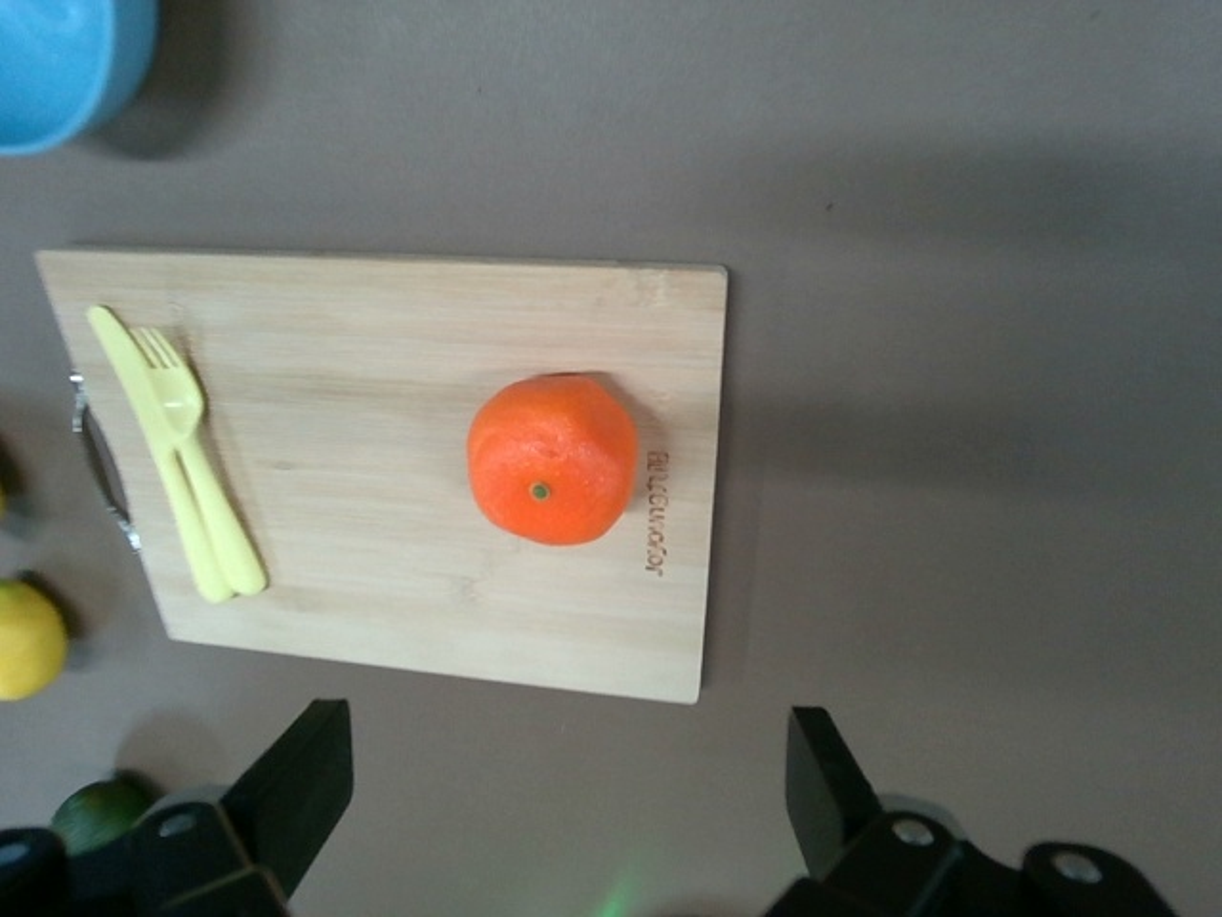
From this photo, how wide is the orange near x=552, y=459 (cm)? 7.2 cm.
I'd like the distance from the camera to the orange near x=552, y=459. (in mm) 296 mm.
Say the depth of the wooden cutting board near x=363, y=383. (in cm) 35.8 cm.
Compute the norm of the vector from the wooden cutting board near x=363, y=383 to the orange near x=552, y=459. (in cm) 12.1 cm.
